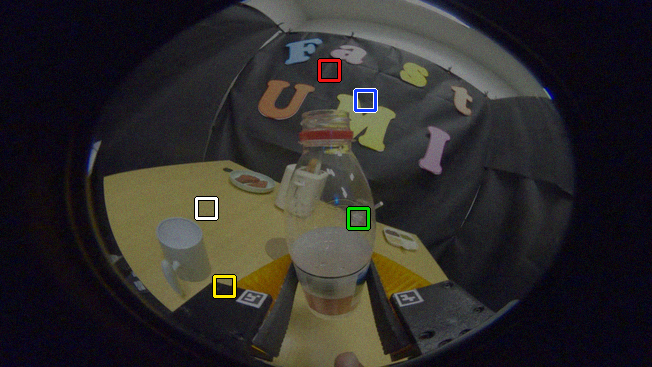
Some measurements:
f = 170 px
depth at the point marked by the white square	14.0 inches
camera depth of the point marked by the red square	31.4 inches
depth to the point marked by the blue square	31.6 inches
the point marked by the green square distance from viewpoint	3.5 inches
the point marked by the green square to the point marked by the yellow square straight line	3.6 inches
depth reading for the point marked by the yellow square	2.5 inches
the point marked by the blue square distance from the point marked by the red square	14.2 inches
